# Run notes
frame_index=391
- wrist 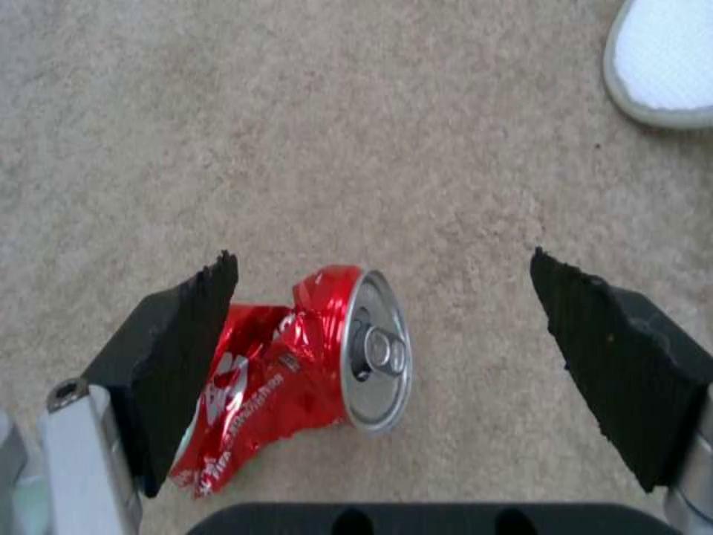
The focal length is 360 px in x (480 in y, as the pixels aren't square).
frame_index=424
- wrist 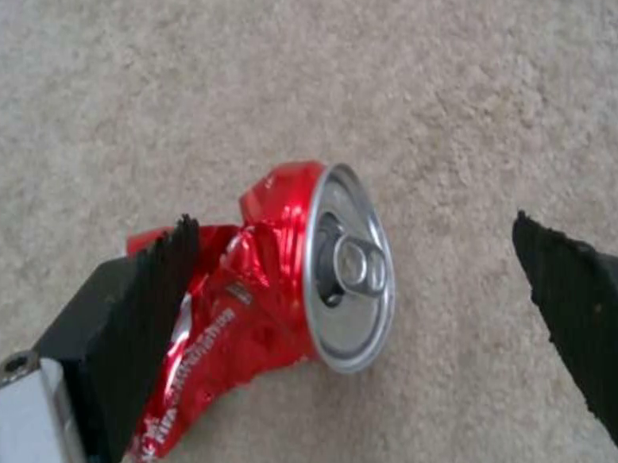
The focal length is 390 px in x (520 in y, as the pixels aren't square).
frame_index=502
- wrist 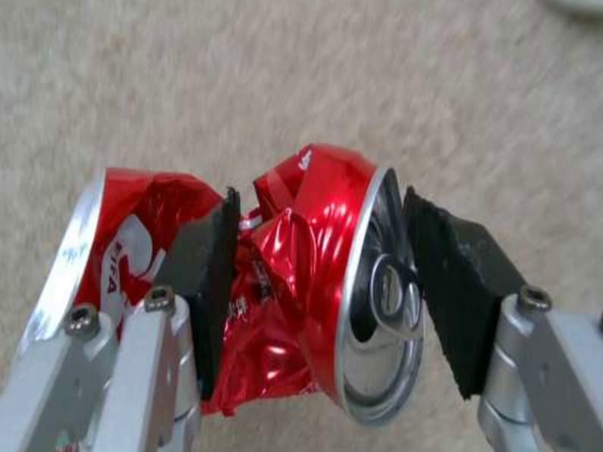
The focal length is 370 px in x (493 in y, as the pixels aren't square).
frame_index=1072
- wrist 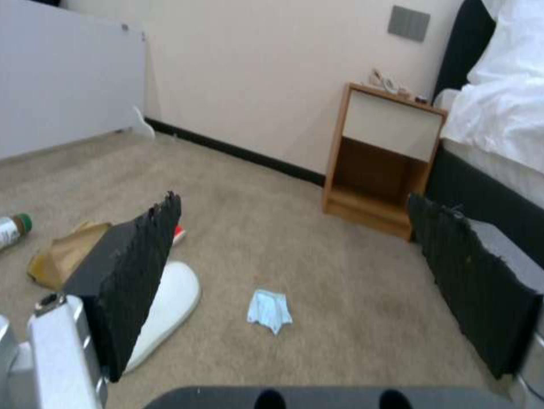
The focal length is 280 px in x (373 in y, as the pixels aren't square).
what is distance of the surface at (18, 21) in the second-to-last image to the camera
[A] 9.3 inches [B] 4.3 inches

A

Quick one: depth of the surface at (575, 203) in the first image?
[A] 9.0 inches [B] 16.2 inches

A

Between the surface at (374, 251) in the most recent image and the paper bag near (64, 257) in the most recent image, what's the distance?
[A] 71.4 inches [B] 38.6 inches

B

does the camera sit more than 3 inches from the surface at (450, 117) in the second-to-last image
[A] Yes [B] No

A

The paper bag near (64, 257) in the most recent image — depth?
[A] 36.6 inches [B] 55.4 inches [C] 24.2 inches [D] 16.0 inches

C

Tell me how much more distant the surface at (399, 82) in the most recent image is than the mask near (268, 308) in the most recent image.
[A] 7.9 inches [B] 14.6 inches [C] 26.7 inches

C

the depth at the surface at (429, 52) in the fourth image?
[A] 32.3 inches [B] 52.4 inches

B

